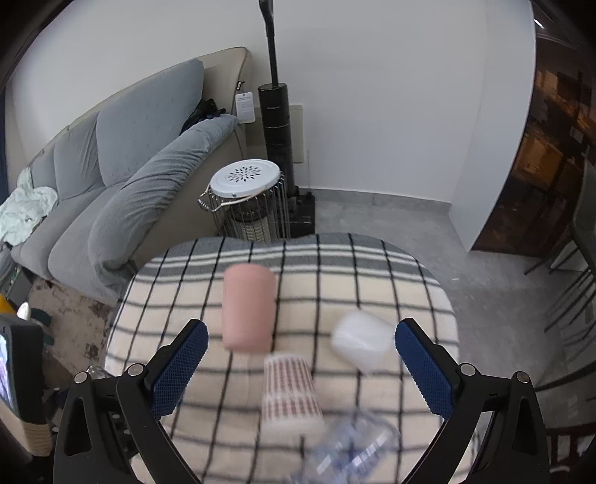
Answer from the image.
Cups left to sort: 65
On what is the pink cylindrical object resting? The pink cylindrical object is on the table covered with a checked cloth.
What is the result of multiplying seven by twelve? Eighty-four
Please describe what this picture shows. A two-fingered gripper is positioned above several cup-like items on a cloth-covered table, in a room with a sofa and a white wall.
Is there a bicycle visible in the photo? No, there is not.
If you measured from the camera, would the white lid located at (245, 178) or the white cup located at (363, 344) be closer? Answer in a sentence. The white cup is closest.
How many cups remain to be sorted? There are 65 cups left to sort.
